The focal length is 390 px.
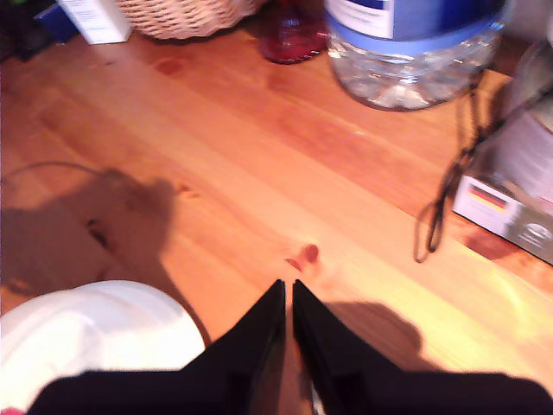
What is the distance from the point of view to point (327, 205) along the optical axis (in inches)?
13.78

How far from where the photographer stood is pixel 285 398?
279mm

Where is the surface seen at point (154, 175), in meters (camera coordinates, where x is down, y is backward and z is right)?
(-0.032, -0.406, -0.131)

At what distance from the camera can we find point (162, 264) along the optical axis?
0.351m

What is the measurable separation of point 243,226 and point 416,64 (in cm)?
20.4

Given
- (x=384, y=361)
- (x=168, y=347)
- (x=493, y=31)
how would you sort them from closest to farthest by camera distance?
(x=384, y=361) → (x=168, y=347) → (x=493, y=31)

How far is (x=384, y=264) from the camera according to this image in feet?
1.026

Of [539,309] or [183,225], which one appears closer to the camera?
[539,309]

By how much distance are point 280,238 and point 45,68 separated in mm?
440

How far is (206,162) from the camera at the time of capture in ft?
1.317

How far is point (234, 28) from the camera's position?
508mm

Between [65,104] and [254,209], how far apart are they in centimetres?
30.8

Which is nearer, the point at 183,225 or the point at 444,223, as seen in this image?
the point at 444,223

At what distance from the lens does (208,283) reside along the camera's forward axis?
1.095 ft

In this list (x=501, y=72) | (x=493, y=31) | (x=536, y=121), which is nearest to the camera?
(x=536, y=121)

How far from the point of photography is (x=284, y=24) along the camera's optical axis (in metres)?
0.443

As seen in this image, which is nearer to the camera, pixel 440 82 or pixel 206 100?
pixel 440 82

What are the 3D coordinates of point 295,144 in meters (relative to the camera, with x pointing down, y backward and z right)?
(-0.063, -0.392, 0.014)

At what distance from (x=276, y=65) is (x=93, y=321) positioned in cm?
32.6

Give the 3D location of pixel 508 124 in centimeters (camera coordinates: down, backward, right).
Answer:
(-5.3, -25.1, 14.4)

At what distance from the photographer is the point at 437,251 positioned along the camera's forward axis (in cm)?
31.0

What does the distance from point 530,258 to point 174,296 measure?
0.922ft

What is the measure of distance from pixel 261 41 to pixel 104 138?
216 mm
